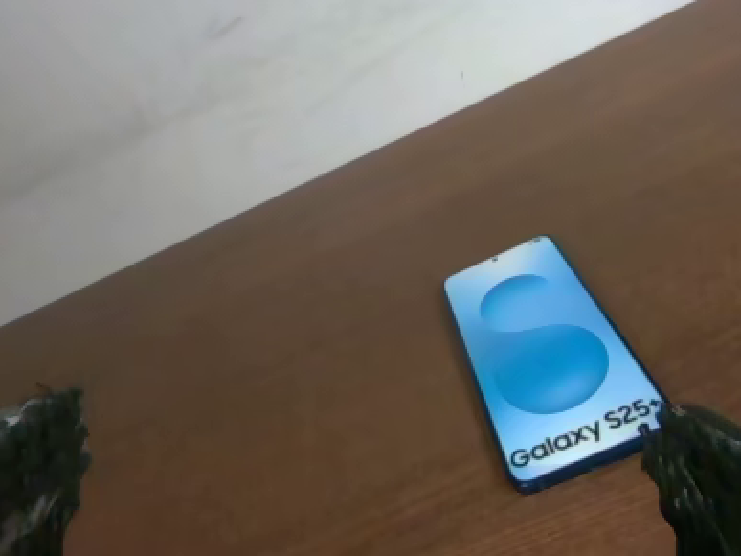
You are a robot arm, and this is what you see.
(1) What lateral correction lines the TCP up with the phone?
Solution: Around 91 millimetres to the right.
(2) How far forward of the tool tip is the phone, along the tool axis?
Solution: About 154 millimetres, forward only.
